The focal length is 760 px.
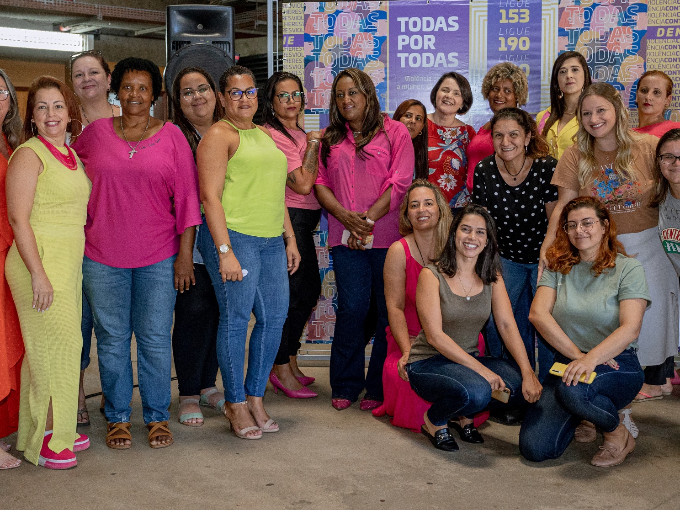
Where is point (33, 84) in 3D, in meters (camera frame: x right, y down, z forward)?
(-1.12, -0.62, 2.77)

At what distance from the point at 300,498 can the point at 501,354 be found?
1.16 m

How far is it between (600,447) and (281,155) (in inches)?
67.0

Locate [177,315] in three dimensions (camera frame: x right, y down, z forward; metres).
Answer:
(-0.70, 0.26, 3.30)

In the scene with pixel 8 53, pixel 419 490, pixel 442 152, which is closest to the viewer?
pixel 419 490

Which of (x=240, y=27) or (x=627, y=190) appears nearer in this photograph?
(x=627, y=190)

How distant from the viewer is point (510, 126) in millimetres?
3158

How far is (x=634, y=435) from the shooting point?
3.12m

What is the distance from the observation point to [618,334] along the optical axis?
2.79 meters

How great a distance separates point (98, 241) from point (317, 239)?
1.77 meters

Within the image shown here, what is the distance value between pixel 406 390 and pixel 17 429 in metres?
1.61

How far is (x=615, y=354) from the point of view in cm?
279

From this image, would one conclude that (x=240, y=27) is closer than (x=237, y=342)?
No

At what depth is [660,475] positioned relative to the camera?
8.99 feet

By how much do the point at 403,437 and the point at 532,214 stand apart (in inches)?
42.9

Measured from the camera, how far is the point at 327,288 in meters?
4.37

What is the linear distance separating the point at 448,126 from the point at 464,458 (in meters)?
1.68

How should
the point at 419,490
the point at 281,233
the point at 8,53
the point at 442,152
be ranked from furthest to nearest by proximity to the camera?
1. the point at 8,53
2. the point at 442,152
3. the point at 281,233
4. the point at 419,490

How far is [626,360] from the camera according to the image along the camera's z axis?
9.45ft

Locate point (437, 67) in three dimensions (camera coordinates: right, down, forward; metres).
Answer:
(0.56, -1.07, 4.28)

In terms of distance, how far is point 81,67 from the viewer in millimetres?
3232

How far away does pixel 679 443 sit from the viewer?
308 cm
